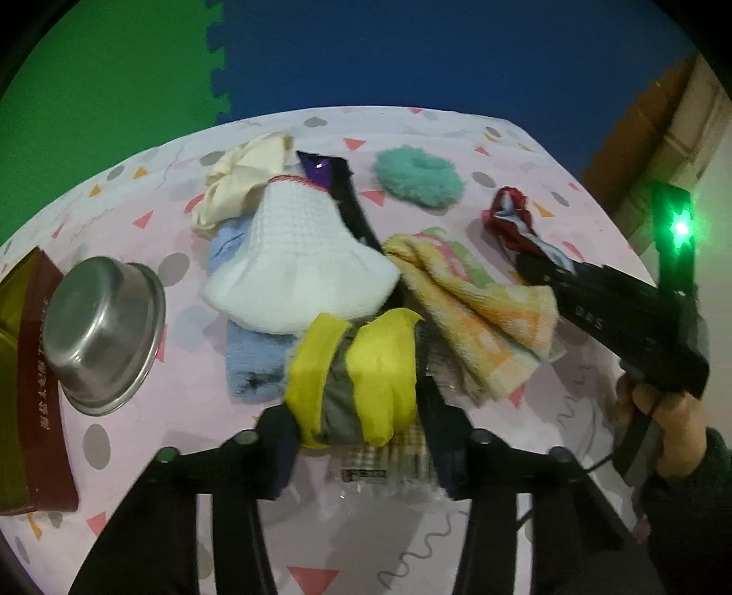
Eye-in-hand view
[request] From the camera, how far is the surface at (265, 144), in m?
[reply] 0.154 meters
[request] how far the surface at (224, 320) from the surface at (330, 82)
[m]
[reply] 0.365 meters
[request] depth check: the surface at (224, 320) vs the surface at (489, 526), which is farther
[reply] The surface at (224, 320)
